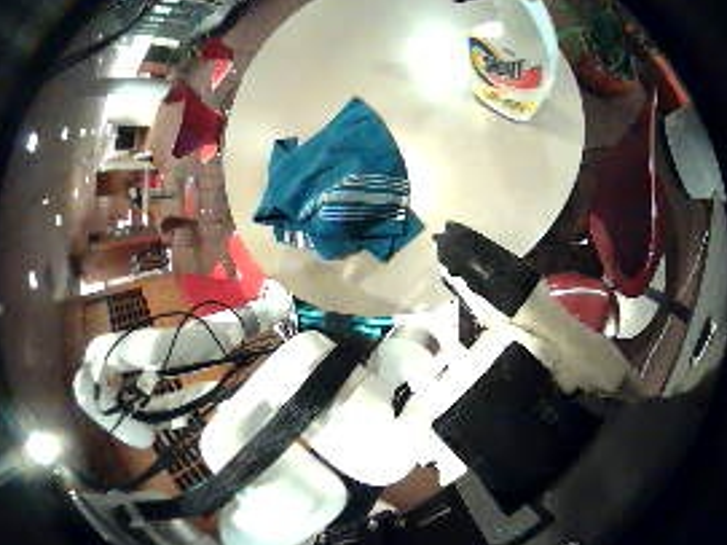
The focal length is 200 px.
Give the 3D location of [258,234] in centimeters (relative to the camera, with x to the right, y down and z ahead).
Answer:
(-29.2, -10.4, 52.2)

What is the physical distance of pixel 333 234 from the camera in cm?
30.7

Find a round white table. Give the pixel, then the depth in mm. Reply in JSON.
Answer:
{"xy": [446, 154], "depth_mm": 274}

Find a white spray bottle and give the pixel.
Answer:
(508, 63)

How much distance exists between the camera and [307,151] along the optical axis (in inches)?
13.50

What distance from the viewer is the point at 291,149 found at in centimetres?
40.3

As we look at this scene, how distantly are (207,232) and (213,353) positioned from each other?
2.495m

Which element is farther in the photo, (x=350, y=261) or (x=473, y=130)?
(x=350, y=261)

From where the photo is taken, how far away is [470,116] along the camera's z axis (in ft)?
0.787

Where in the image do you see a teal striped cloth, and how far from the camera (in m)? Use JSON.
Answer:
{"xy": [339, 183], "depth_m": 0.257}

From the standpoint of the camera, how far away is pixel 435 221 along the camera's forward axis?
305 mm

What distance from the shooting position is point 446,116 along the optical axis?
0.258 meters

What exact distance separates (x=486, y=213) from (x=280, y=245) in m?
0.449

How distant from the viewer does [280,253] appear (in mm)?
491

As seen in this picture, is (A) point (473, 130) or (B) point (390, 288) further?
(B) point (390, 288)

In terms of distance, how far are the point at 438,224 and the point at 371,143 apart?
179mm

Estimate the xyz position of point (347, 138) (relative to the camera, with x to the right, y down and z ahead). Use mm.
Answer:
(-29, -241, 322)

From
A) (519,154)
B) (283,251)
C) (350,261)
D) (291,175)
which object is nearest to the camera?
(519,154)

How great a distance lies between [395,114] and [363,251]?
10.11 inches

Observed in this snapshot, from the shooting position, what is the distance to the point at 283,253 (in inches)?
19.09
